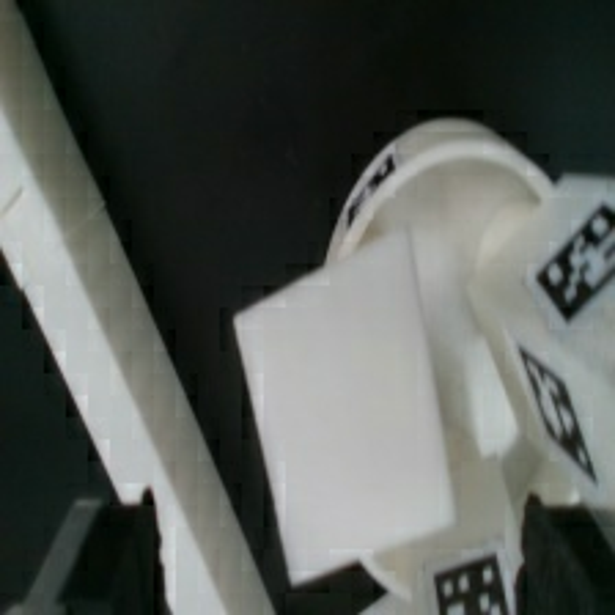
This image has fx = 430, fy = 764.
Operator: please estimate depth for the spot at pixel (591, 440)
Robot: 10.4 cm or so.
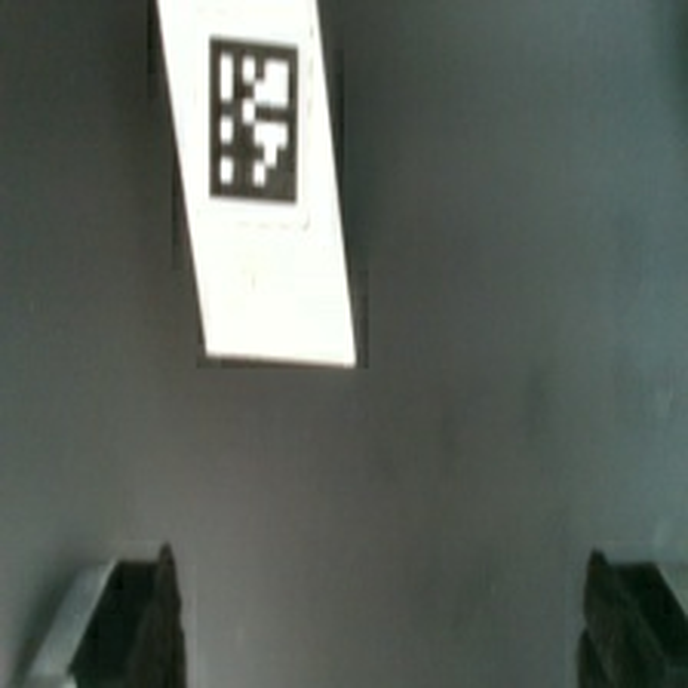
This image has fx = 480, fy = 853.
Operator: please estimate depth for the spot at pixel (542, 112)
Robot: 15.4 cm or so.
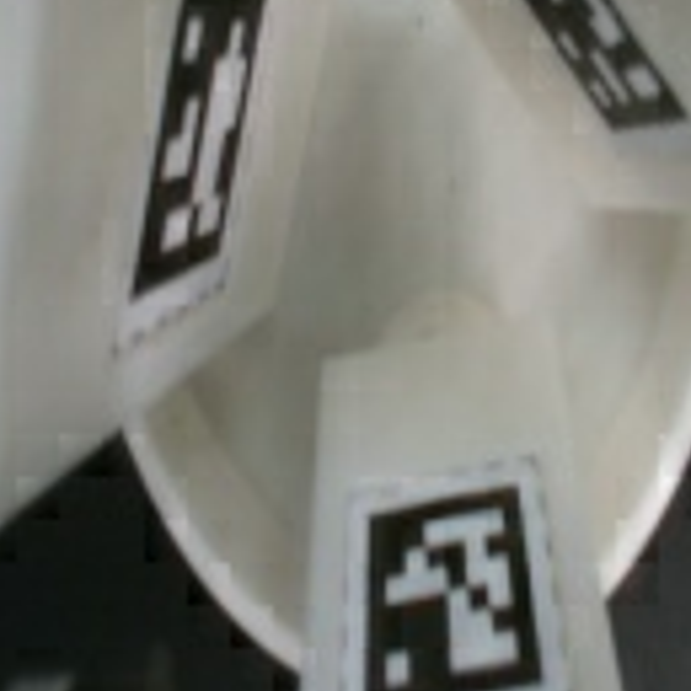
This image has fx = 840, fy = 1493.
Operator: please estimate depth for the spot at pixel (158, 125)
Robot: 9.2 cm or so.
